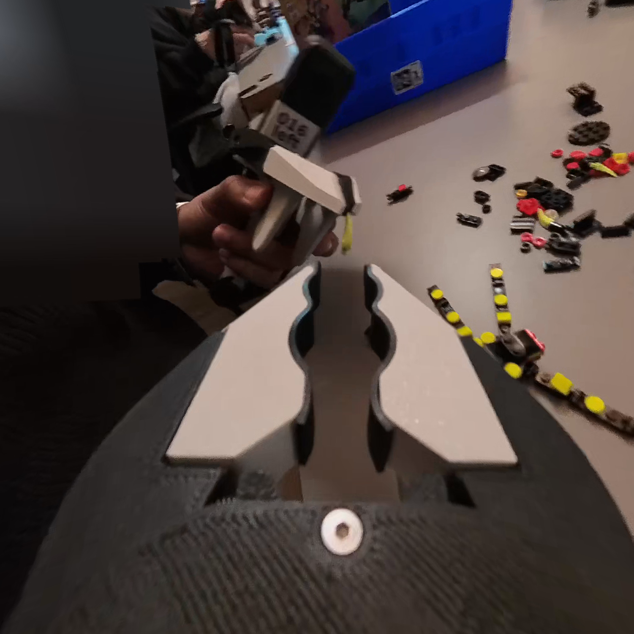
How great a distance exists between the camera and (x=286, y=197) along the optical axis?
0.182 meters

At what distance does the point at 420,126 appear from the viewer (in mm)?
405

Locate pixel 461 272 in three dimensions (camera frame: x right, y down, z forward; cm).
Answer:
(11.3, -3.6, 25.6)

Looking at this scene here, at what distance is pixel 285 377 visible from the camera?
0.082 metres

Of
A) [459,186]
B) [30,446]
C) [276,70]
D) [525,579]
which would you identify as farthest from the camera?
[276,70]

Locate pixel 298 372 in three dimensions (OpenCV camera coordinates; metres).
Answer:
(-0.004, 0.013, 0.083)

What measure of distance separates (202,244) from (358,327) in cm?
13.7

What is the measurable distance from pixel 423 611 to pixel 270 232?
17.5cm

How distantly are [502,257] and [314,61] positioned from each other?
19.9cm

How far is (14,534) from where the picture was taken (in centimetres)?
17.8

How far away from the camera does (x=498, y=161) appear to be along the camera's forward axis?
30.9 cm

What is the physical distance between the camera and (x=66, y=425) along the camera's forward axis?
21.9 cm

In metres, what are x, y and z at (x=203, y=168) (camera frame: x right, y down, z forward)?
(-0.330, -0.444, 1.008)

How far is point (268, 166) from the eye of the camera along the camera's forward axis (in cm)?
18.0

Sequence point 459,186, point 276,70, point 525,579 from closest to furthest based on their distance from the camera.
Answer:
point 525,579, point 459,186, point 276,70

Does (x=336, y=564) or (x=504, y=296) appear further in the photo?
(x=504, y=296)

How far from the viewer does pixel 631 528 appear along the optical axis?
0.143 meters

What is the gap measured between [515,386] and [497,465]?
0.073 feet

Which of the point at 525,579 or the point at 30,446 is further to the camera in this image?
the point at 30,446

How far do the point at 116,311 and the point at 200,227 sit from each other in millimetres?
107

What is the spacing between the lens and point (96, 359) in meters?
0.257

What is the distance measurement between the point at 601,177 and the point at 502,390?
285mm

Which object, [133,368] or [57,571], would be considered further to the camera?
[133,368]
